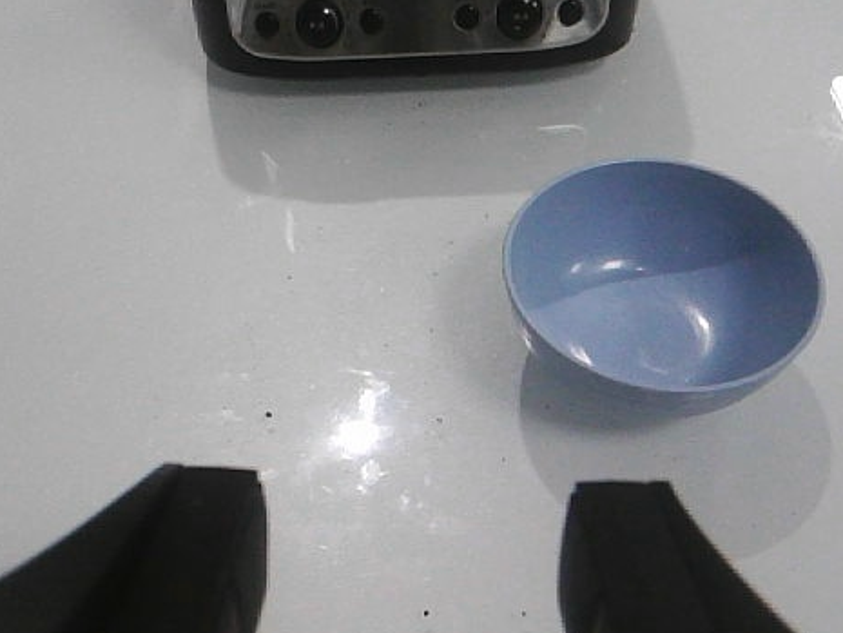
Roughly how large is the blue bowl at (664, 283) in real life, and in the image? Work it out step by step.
Physical span: about 13.3 cm
Edges: (521, 210), (796, 352)
Span in pixels = sqrt((796 - 521)^2 + (352 - 210)^2) = 309 px
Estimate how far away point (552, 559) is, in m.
0.361
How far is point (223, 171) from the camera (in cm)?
50.9
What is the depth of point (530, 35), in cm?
52.0
